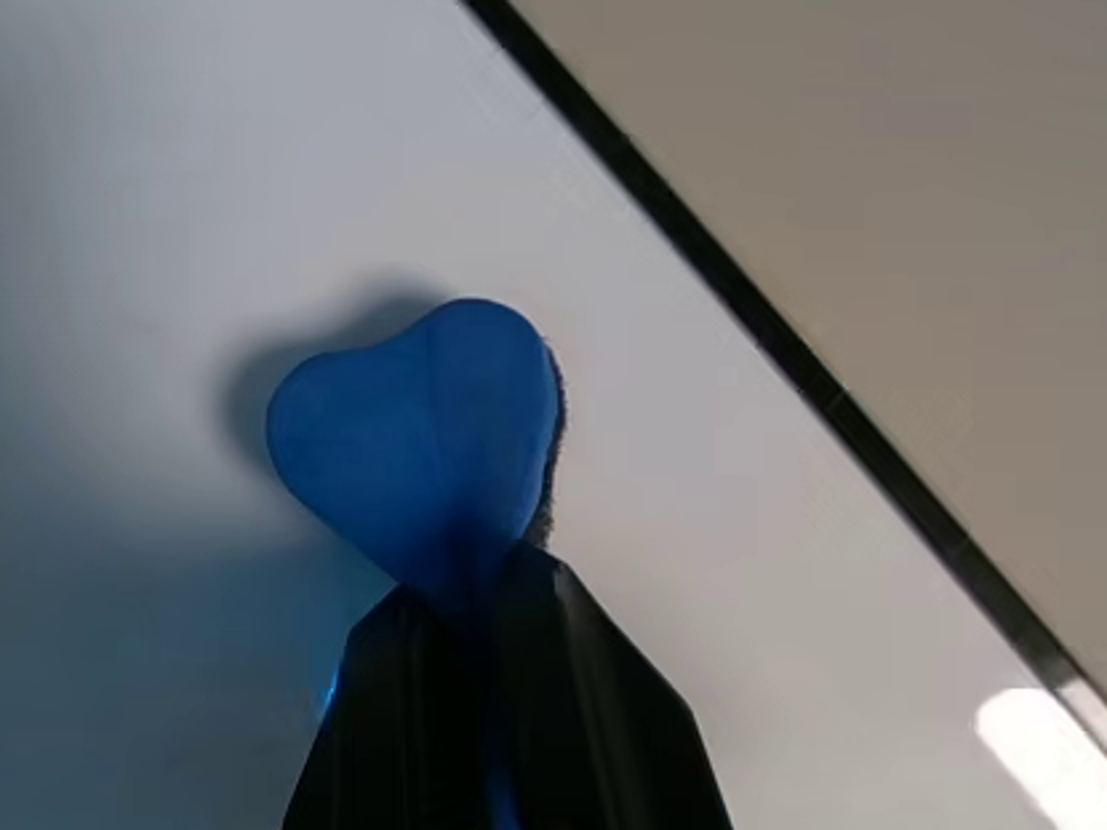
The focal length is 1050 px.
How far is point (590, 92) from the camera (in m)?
0.15
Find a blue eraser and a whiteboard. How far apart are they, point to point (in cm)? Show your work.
Blue eraser: pixel (420, 433), depth ≈ 12.9 cm
Whiteboard: pixel (86, 681), depth ≈ 16.2 cm
Gap across the image ≈ 6.3 cm
Depth gap = 16.2 - 12.9 = 3.3 cm
Distance = sqrt(gap across the image^2 + depth gap^2) = sqrt(6.3^2 + 3.3^2) = 7.1 cm
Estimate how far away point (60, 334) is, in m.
0.16
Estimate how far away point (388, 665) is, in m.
0.11
